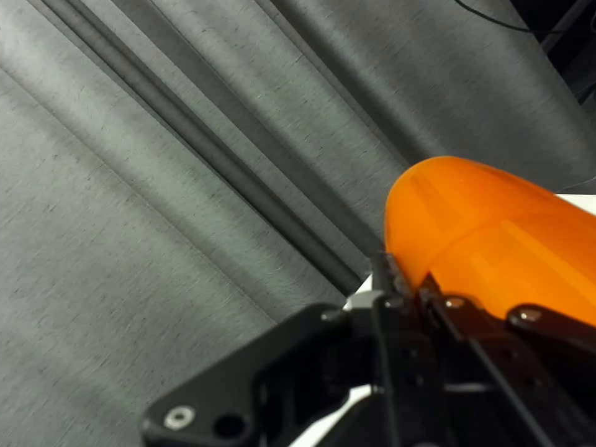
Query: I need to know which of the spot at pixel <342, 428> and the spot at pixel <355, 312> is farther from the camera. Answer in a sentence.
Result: Of the pair the spot at pixel <342, 428> and the spot at pixel <355, 312>, the one farther out is the spot at pixel <355, 312>.
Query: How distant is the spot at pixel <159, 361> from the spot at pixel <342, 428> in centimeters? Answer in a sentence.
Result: As the crow flies, the spot at pixel <342, 428> to the spot at pixel <159, 361> is 112.8 cm.
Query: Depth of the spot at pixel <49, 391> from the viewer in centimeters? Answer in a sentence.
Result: The distance from the camera to the spot at pixel <49, 391> is 105.5 cm.
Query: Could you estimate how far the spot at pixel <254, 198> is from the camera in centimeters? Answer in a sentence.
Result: The z-distance from the camera to the spot at pixel <254, 198> is 110.3 cm.
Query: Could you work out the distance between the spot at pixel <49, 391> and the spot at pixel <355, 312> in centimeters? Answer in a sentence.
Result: In the real scene, the spot at pixel <49, 391> and the spot at pixel <355, 312> are separated by 114.9 cm, point to point.
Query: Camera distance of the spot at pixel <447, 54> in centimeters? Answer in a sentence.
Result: The distance from the camera to the spot at pixel <447, 54> comes out to 126.1 cm.
